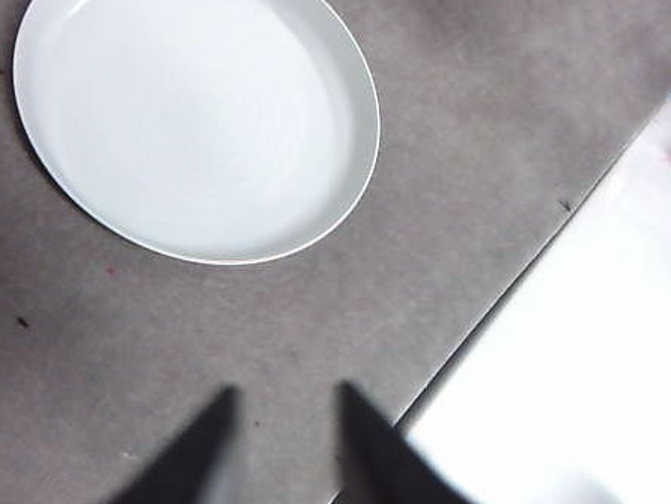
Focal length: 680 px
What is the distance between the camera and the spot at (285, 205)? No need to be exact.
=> Looks like 14in.
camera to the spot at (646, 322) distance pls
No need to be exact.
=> 17in, roughly.
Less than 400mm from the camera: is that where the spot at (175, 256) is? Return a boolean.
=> true
